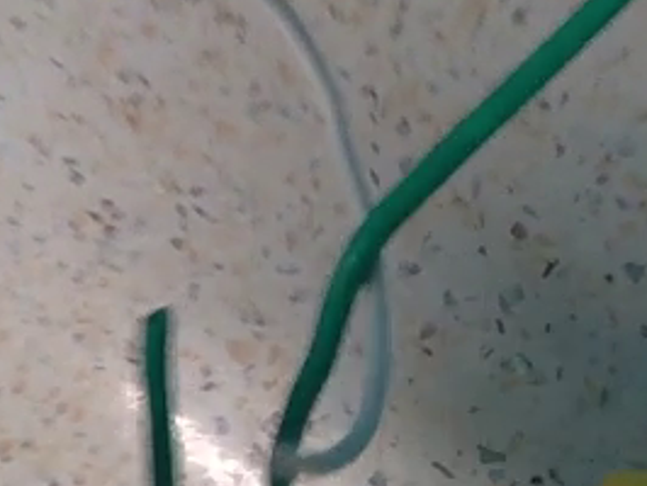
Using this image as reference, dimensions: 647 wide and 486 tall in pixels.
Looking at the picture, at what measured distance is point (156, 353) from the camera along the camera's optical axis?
168 millimetres

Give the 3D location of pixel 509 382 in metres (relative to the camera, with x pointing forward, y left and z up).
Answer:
(0.144, -0.026, -0.020)

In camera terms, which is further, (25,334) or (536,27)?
(25,334)

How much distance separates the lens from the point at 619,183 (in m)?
0.140

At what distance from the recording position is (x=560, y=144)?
0.143 m

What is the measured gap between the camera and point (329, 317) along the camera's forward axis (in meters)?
0.156

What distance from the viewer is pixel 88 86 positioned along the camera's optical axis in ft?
0.583

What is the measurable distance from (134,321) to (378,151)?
54 millimetres

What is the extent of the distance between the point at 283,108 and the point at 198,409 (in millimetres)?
53

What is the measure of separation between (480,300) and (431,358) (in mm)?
12

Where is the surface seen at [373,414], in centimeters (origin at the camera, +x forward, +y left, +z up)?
(15.2, -0.7, -2.6)

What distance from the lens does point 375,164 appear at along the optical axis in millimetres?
154

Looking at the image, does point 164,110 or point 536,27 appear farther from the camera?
point 164,110

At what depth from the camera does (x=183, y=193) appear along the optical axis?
0.168 m

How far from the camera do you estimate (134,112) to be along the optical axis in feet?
0.568

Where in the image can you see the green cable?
[524,86]
